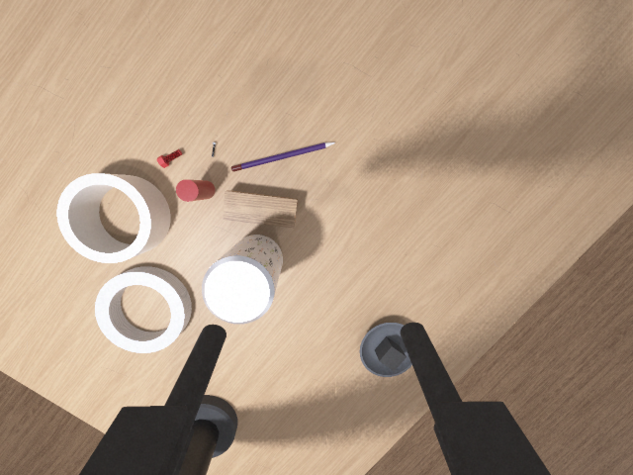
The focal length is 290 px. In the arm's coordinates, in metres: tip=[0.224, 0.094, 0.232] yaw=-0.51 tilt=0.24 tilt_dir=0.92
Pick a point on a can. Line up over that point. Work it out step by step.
Can: pixel (243, 280)
Where the gripper would land: (306, 240)
Offset right in the image: about -0.058 m
Offset up in the image: about -0.013 m
Image right, in the arm's axes = (cos(yaw), sin(yaw)) = (cos(-0.51), sin(-0.51)) = (0.873, -0.488)
Image up, in the arm's axes = (-sin(yaw), cos(yaw)) = (0.488, 0.873)
Move = offset right * image right + offset up * image up = -0.058 * (0.873, -0.488) + (-0.013) * (0.488, 0.873) = (-0.057, 0.017) m
Target = tip + move = (0.224, 0.094) + (-0.057, 0.017) = (0.167, 0.111) m
Length of the move = sqrt((-0.057)^2 + 0.017^2) = 0.059 m
Lined up to begin with (within 0.02 m)? 0.059 >= 0.02, so no
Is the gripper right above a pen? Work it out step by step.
Pen: pixel (281, 156)
Where the gripper would land: (306, 240)
Offset right in the image: about -0.030 m
Offset up in the image: about 0.106 m
Image right, in the arm's axes = (cos(yaw), sin(yaw)) = (cos(-0.51), sin(-0.51)) = (0.873, -0.488)
Image up, in the arm's axes = (-sin(yaw), cos(yaw)) = (0.488, 0.873)
Move = offset right * image right + offset up * image up = -0.030 * (0.873, -0.488) + 0.106 * (0.488, 0.873) = (0.026, 0.107) m
Target = tip + move = (0.224, 0.094) + (0.026, 0.107) = (0.250, 0.201) m
Length of the move = sqrt(0.026^2 + 0.107^2) = 0.110 m
Lined up (within 0.02 m)? 0.110 >= 0.02, so no
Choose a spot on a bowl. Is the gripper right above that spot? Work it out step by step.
Bowl: pixel (375, 341)
Where the gripper would land: (306, 240)
Offset right in the image: about 0.095 m
Offset up in the image: about -0.146 m
Image right, in the arm's axes = (cos(yaw), sin(yaw)) = (cos(-0.51), sin(-0.51)) = (0.873, -0.488)
Image up, in the arm's axes = (-sin(yaw), cos(yaw)) = (0.488, 0.873)
Move = offset right * image right + offset up * image up = 0.095 * (0.873, -0.488) + (-0.146) * (0.488, 0.873) = (0.012, -0.174) m
Target = tip + move = (0.224, 0.094) + (0.012, -0.174) = (0.236, -0.080) m
Length of the move = sqrt(0.012^2 + (-0.174)^2) = 0.174 m
Lined up (within 0.02 m)? 0.174 >= 0.02, so no
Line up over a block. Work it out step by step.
Block: pixel (259, 209)
Where the gripper would land: (306, 240)
Offset right in the image: about -0.056 m
Offset up in the image: about 0.043 m
Image right, in the arm's axes = (cos(yaw), sin(yaw)) = (cos(-0.51), sin(-0.51)) = (0.873, -0.488)
Image up, in the arm's axes = (-sin(yaw), cos(yaw)) = (0.488, 0.873)
Move = offset right * image right + offset up * image up = -0.056 * (0.873, -0.488) + 0.043 * (0.488, 0.873) = (-0.028, 0.065) m
Target = tip + move = (0.224, 0.094) + (-0.028, 0.065) = (0.196, 0.159) m
Length of the move = sqrt((-0.028)^2 + 0.065^2) = 0.071 m
Lined up to begin with (within 0.02 m)? 0.071 >= 0.02, so no
